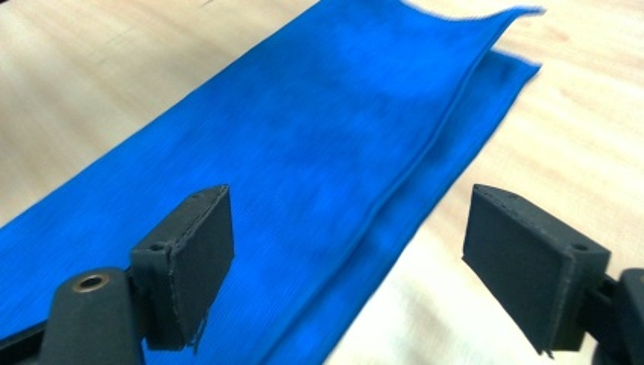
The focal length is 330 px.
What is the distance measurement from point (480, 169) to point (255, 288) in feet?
0.410

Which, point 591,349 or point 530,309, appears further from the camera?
point 591,349

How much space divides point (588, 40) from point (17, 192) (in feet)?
1.191

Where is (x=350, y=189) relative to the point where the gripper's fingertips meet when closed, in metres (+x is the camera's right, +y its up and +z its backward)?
(0.006, 0.003, -0.053)

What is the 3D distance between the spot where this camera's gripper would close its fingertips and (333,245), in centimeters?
4.5

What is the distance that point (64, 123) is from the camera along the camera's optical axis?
21.3cm

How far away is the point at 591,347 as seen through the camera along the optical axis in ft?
0.343

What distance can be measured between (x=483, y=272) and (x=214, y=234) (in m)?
0.072

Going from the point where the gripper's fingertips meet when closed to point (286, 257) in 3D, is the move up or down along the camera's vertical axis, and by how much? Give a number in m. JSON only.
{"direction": "down", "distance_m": 0.028}

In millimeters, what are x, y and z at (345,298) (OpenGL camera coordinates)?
(10, -49, -139)

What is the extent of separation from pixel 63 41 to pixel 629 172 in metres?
0.391

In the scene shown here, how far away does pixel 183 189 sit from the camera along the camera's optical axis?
0.574 ft

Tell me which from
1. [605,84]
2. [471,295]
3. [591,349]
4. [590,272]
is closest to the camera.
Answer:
[590,272]

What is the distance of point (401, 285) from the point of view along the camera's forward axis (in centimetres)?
14.2

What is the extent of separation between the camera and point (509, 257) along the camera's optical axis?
79 mm

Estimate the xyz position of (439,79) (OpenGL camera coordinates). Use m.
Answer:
(0.073, 0.063, -0.204)

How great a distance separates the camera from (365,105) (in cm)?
19.8

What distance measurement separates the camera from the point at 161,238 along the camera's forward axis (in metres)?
0.068

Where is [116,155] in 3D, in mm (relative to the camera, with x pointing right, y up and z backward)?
(-120, 15, -192)

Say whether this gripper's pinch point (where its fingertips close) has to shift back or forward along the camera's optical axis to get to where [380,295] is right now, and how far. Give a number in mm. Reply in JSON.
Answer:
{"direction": "forward", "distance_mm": 28}

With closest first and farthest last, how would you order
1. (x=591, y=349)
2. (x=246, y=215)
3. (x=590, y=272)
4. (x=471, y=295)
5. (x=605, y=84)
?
(x=590, y=272), (x=591, y=349), (x=471, y=295), (x=246, y=215), (x=605, y=84)

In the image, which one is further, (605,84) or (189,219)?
(605,84)

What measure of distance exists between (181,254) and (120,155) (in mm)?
156

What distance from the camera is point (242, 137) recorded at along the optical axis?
19.1cm

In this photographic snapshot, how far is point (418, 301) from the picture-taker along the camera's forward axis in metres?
0.138

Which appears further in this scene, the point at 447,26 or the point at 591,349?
the point at 447,26

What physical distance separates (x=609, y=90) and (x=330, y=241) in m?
0.186
